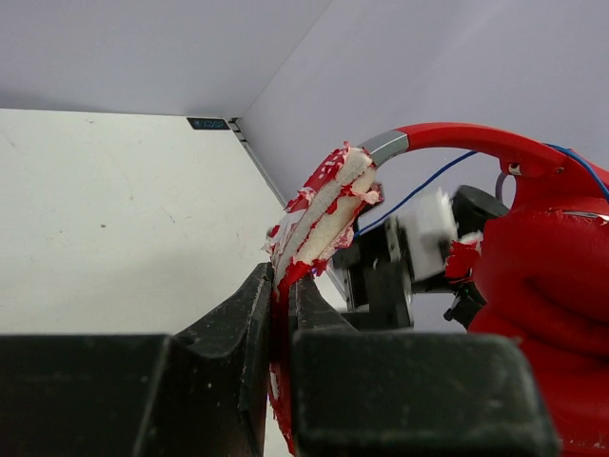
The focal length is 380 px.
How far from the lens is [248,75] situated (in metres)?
0.80

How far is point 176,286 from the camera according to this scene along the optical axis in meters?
0.56

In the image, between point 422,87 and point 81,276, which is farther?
point 422,87

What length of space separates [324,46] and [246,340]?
2.659 feet

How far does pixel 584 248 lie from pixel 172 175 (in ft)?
2.10

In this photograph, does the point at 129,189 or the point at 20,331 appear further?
the point at 129,189

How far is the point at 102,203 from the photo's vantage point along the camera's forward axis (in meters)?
0.55

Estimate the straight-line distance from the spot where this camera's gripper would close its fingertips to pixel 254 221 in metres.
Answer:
0.61

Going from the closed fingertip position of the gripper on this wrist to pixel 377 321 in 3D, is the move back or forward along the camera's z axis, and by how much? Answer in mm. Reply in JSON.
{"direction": "forward", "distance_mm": 176}

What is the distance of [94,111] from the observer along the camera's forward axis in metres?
0.64

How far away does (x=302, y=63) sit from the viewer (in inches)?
31.86

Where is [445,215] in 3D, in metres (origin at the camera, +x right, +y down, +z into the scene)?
(0.117, -0.013, 0.294)

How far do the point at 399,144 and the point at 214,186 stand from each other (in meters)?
0.64

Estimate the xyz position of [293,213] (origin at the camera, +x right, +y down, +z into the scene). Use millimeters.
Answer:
(-1, -6, 130)

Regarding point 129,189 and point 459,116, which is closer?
point 129,189

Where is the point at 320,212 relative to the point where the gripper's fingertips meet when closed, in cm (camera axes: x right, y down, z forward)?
(1.3, -2.3, -2.6)

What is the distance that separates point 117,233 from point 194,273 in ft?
0.42

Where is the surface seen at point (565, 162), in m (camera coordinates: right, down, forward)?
(0.106, -0.028, 0.146)

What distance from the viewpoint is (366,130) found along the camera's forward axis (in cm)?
76.3

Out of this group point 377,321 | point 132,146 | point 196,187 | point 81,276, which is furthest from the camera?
point 196,187

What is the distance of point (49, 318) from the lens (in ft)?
1.41

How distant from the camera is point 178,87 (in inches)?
27.79

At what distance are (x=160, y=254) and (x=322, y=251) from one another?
497mm

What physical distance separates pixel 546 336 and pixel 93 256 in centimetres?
51.4

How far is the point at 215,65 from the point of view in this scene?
2.327 ft

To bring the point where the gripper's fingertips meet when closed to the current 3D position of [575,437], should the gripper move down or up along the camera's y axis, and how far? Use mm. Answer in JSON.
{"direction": "down", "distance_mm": 70}

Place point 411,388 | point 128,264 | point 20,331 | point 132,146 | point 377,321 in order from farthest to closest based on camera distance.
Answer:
point 132,146 > point 128,264 > point 20,331 > point 377,321 > point 411,388
